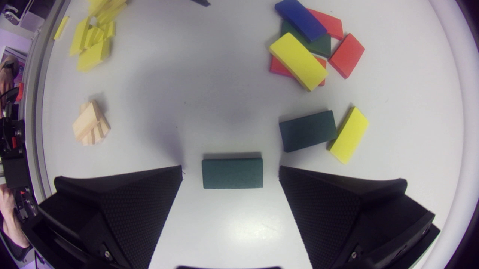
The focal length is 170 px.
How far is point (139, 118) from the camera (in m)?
0.12
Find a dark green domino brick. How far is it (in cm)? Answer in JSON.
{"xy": [228, 173], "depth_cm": 11.4}
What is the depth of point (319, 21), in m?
0.11
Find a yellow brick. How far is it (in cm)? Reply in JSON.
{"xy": [288, 49], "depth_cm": 10.5}
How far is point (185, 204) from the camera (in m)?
0.12
